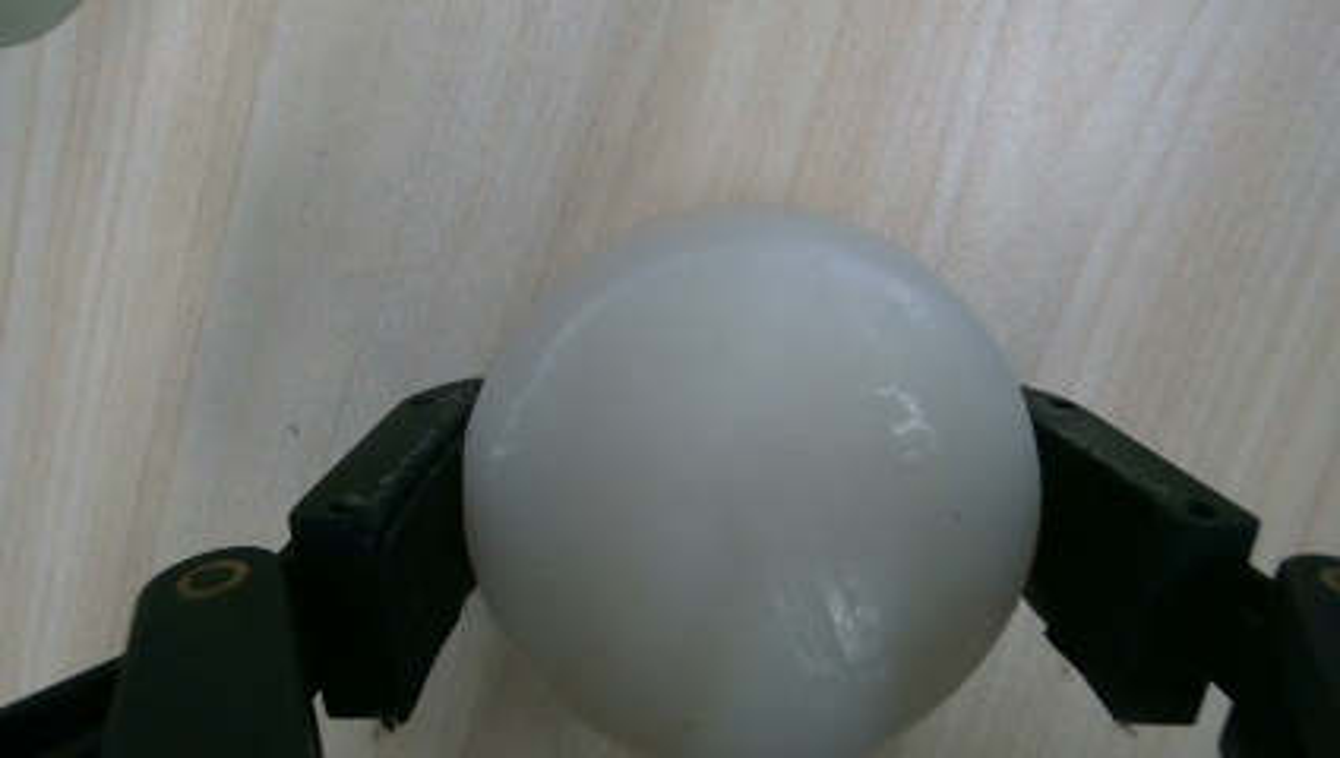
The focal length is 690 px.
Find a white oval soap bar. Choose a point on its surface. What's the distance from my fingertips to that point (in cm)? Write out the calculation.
Where the fingertips would meet: at (728, 424), depth ≈ 11.4 cm
White oval soap bar: at (750, 453), depth ≈ 6.7 cm
Forward = object depth - fingertip depth = 6.7 - 11.4 = -4.7 cm
Right of the fingertips ≈ -0.2 cm
Down from the fingertips ≈ 0.0 cm
Distance = √(forward² + right² + down²) = √((-4.7)² + (-0.2)² + 0.0²) = 4.7 cm
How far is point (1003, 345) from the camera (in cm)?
10.5
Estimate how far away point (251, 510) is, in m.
0.112
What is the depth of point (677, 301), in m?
0.069
